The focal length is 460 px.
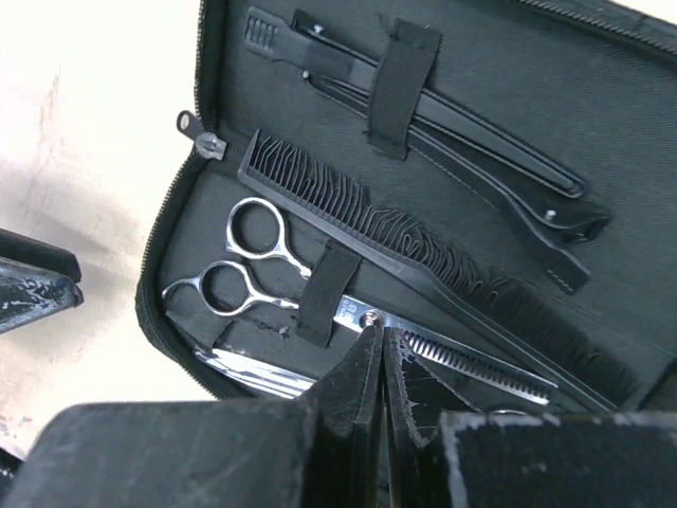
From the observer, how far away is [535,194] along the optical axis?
0.135 meters

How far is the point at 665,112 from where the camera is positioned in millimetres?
114

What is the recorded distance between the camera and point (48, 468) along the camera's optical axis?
3.2cm

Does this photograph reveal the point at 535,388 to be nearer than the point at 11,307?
Yes

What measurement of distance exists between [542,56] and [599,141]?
29 millimetres

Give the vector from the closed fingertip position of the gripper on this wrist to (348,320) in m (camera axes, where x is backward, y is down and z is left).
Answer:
(-0.033, -0.002, 0.010)

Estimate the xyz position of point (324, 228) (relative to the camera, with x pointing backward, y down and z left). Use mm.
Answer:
(-183, -10, 5)

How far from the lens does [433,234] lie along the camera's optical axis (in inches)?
6.51

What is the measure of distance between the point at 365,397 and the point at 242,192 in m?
0.133

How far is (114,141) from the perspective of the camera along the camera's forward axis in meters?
0.232

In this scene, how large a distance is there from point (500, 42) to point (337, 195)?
0.079m

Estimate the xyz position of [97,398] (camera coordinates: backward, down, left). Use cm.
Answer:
(-24.5, 7.3, 12.1)

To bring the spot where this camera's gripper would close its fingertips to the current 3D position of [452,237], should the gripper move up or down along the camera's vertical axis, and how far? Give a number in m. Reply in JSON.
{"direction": "up", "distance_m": 0.034}

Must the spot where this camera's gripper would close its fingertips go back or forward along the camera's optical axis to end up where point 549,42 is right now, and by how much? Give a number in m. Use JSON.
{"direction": "back", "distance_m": 0.025}

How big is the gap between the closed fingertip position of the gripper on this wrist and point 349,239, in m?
0.048

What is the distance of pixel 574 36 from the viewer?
118 millimetres

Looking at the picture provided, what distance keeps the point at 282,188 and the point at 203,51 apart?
2.26 inches

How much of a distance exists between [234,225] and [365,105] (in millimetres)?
78

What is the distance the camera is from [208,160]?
20.0cm

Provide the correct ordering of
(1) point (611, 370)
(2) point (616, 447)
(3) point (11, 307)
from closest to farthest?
1. (2) point (616, 447)
2. (1) point (611, 370)
3. (3) point (11, 307)

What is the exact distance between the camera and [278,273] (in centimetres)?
19.4

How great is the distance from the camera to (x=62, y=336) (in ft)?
0.825

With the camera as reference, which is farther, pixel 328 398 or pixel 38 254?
pixel 38 254

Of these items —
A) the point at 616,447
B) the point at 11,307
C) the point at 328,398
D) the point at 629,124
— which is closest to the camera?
the point at 616,447

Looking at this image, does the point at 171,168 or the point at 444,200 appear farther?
the point at 171,168

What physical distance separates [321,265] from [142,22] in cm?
14.3

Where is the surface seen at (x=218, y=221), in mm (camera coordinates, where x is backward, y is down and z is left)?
(-203, -14, 51)
